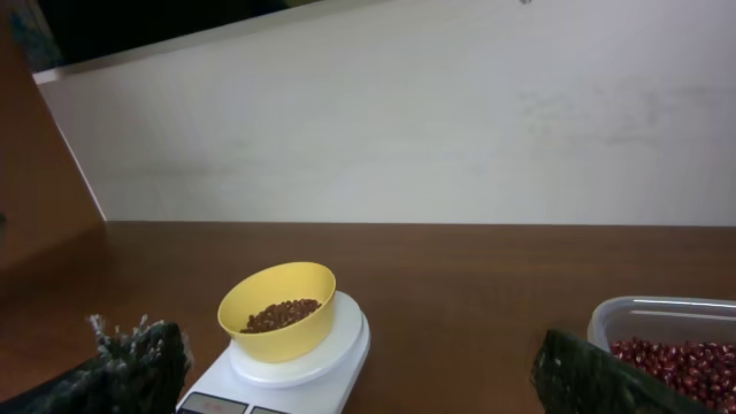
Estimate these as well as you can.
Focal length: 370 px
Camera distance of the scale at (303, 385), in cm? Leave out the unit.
34.0
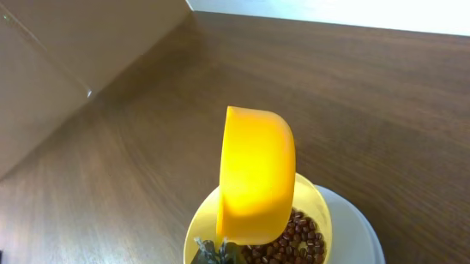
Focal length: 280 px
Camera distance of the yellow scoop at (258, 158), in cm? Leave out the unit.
10.8
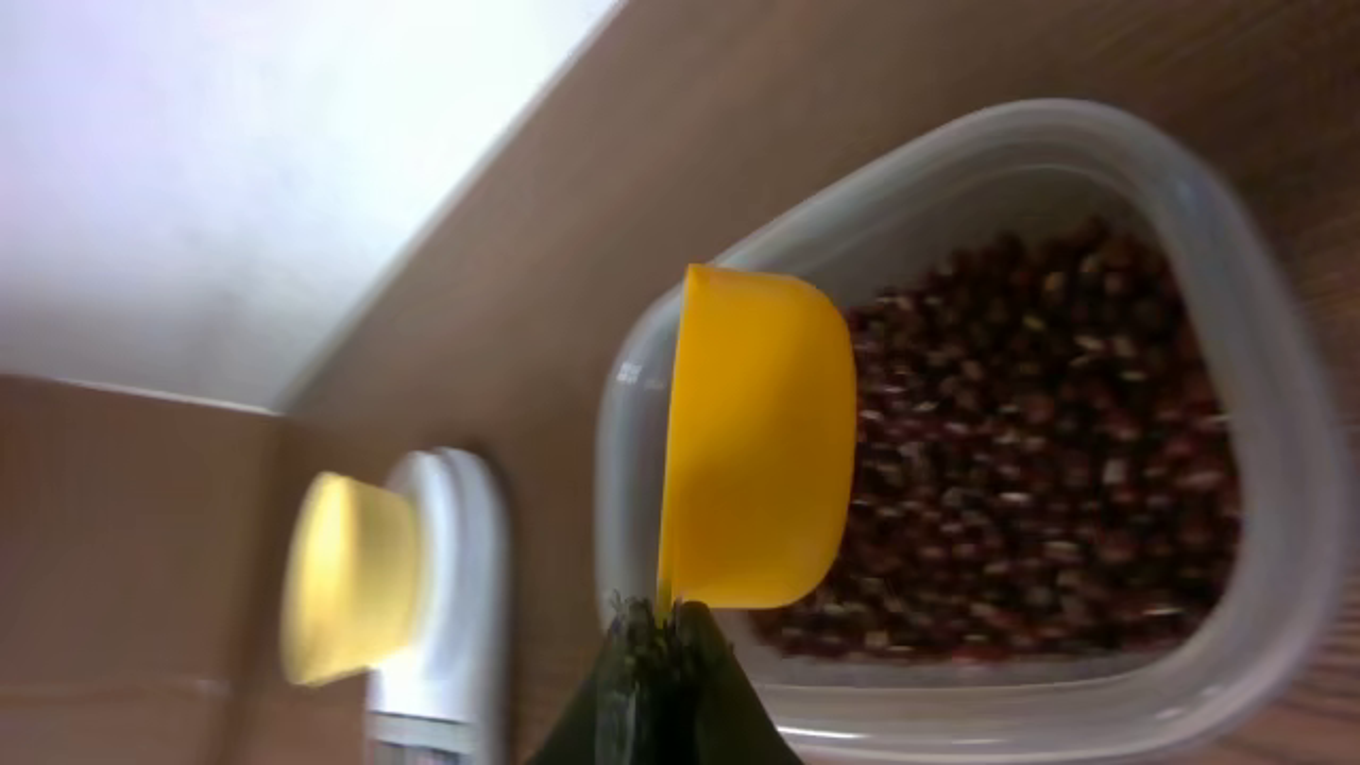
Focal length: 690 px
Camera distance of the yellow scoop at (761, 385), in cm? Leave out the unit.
10.9
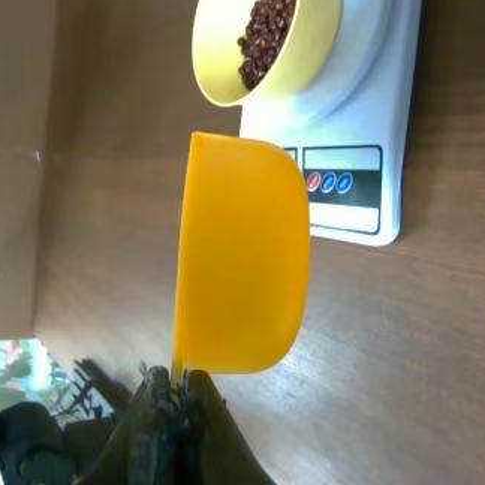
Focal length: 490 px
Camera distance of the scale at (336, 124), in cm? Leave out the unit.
32.2
